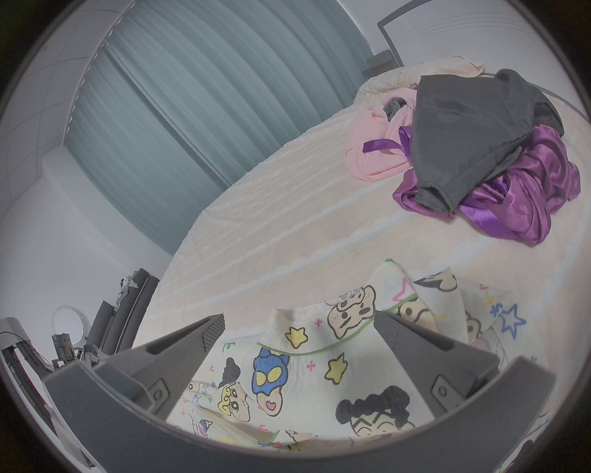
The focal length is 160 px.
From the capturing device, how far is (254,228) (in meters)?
0.37

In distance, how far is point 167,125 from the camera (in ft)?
3.26

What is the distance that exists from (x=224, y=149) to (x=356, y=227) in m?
1.45

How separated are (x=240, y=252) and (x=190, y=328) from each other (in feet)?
0.92

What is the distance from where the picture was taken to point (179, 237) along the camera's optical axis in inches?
69.57

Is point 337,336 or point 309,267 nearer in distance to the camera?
point 337,336

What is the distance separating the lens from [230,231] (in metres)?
0.46

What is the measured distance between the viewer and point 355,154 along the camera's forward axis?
0.826ft

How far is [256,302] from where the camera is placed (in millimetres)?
205

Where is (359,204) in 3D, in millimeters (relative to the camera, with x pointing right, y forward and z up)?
(92, 216, 46)

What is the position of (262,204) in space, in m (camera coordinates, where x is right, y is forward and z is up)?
(-0.091, 0.441, 0.090)

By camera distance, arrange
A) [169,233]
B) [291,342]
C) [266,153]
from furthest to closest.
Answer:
[169,233]
[266,153]
[291,342]

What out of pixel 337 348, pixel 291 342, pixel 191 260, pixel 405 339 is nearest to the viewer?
pixel 405 339

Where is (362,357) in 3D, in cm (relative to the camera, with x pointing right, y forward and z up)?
(5.0, 9.6, -9.0)

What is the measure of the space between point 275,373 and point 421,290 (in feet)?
0.43

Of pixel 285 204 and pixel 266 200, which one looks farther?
pixel 266 200

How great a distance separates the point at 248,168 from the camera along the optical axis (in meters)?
1.35

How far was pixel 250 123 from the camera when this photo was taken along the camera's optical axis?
3.637ft

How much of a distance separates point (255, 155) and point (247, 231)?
1159 mm

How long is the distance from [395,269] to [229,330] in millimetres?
219

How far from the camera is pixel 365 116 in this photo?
0.23 m

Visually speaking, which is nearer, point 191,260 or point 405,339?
point 405,339

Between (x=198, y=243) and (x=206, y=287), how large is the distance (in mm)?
387
